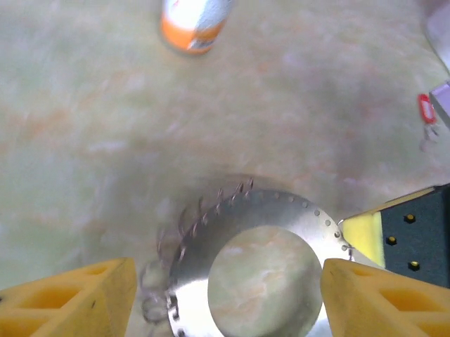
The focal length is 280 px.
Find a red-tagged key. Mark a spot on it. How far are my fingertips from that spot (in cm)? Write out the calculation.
Where the fingertips would meet: at (228, 254), depth ≈ 9.5 cm
Red-tagged key: at (425, 115), depth ≈ 37.8 cm
Ahead = object depth − fingertip depth = 37.8 − 9.5 = 28.3 cm
Right of the fingertips ≈ 27.6 cm
Down from the fingertips ≈ -10.3 cm
Distance = √(ahead² + right² + down²) = √(28.3² + 27.6² + (-10.3)²) = 40.9 cm
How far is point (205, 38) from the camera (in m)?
0.242
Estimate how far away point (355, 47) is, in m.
0.368
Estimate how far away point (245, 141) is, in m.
0.254
